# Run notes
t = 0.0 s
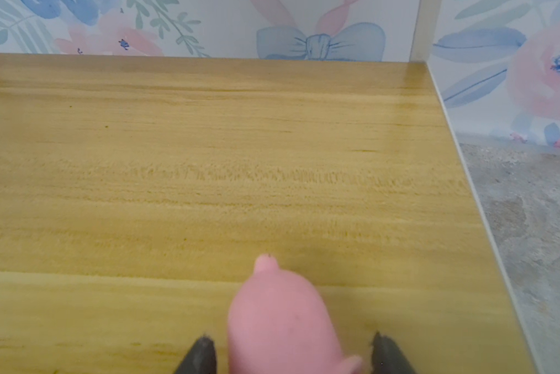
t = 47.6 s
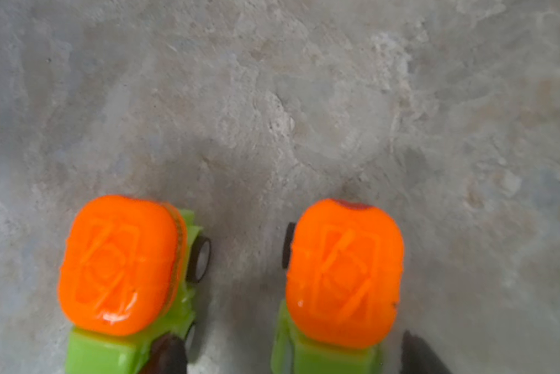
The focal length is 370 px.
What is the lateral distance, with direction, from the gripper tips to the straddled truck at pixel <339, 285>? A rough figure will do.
11 millimetres to the right
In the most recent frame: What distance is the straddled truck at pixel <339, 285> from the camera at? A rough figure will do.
80 millimetres
